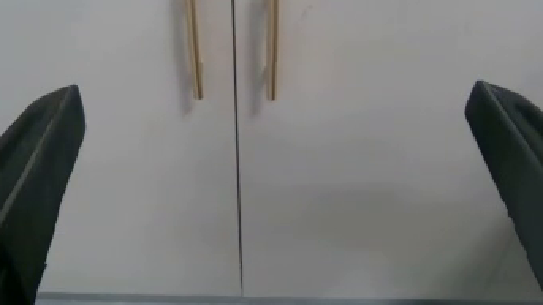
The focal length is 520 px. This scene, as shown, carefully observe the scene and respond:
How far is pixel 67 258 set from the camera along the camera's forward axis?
2.738 feet

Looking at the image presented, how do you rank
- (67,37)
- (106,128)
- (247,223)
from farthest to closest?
(247,223)
(106,128)
(67,37)

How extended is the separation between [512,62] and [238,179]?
366mm

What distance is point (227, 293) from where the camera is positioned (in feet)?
3.05

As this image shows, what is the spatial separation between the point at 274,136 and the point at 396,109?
0.500 feet

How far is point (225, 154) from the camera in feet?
2.24

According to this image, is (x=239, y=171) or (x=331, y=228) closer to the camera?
(x=239, y=171)

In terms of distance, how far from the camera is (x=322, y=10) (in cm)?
53.6

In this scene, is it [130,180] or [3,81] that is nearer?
[3,81]

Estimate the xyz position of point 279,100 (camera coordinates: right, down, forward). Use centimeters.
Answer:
(0.8, -6.3, 62.1)

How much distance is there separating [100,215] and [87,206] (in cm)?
2.6

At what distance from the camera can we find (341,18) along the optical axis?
54.4cm

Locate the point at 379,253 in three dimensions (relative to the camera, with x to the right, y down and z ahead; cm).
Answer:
(17.0, 16.0, 85.2)

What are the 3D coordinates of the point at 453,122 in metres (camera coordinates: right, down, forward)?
(0.222, -0.038, 0.652)

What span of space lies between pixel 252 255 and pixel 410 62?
1.370 feet

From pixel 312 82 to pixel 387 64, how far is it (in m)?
0.09

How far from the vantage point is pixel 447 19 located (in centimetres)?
54.9

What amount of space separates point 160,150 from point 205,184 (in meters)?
0.09

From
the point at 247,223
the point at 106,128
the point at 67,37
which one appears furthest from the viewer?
the point at 247,223

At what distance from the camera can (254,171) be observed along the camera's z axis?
0.71 m

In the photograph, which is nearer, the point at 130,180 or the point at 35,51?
the point at 35,51

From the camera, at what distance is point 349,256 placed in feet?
2.81

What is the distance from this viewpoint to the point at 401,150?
0.69 meters
